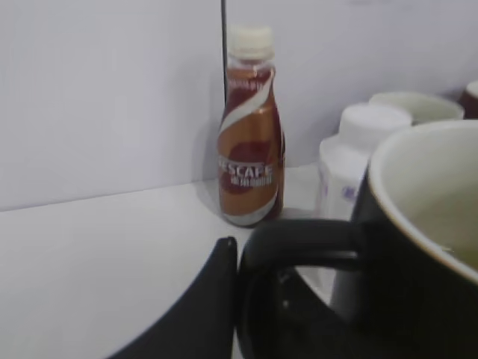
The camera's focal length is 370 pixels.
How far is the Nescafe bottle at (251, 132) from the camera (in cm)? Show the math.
True span ~ 15.4 cm
Edges: (251, 28), (251, 226)
Span in pixels = 226 - 28 = 198 px
Depth = focal length * true span / span in pixels = 370 * 15.4 / 198 = 28.8 cm
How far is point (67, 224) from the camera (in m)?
0.32
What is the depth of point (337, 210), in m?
0.22
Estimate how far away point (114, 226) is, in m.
0.32
